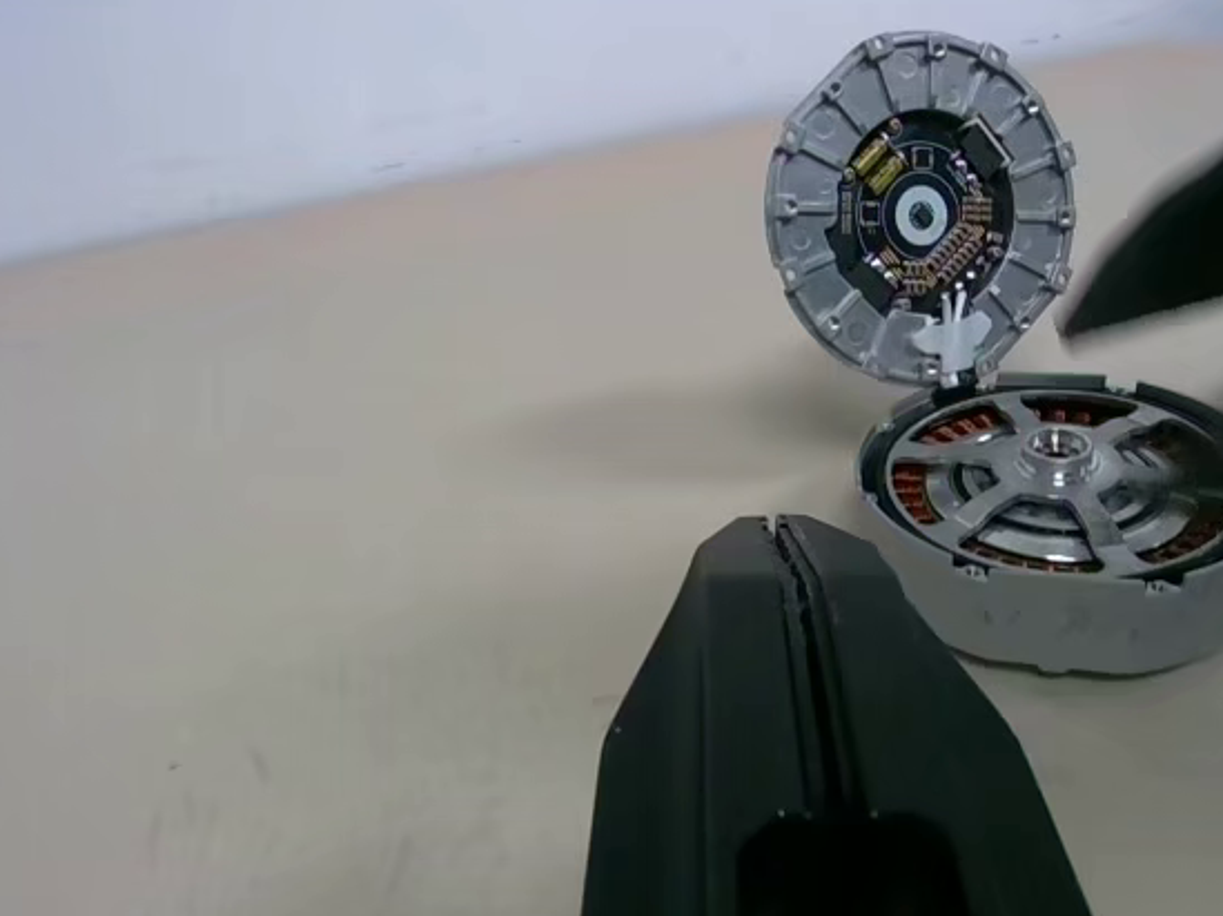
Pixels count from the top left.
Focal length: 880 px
[request] What's the distance between the housing and the rotor?
[reply] ~3.5 centimetres.
[request] width of the lid?
[reply] ~8.8 centimetres.
[request] Can you tell how far the lid is from the camera?
[reply] ~23.4 centimetres.
